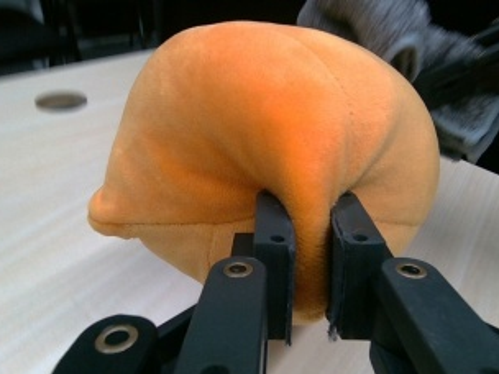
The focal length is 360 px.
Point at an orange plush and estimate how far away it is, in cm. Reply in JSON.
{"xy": [268, 109], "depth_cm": 8.1}
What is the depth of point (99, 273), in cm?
21.6
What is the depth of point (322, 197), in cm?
8.5
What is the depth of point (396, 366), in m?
0.069
